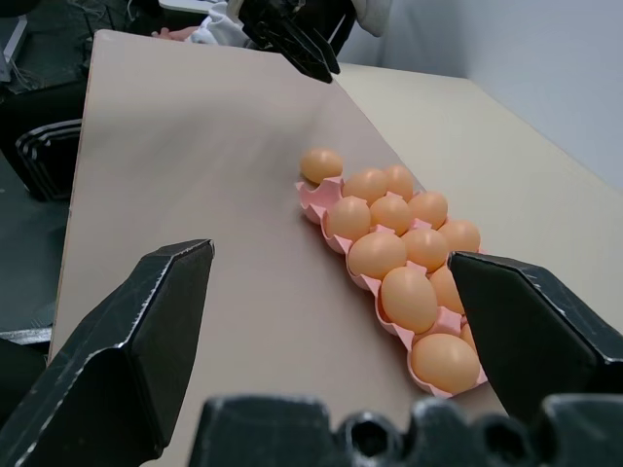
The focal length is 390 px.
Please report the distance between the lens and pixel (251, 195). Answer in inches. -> About 15.5 in
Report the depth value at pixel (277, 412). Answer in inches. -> About 1.8 in
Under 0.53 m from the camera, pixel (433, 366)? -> Yep
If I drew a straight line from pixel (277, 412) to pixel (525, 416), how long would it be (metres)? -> About 0.054 m
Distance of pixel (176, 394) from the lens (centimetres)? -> About 7.2 cm
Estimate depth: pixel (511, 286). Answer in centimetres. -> About 7.6 cm
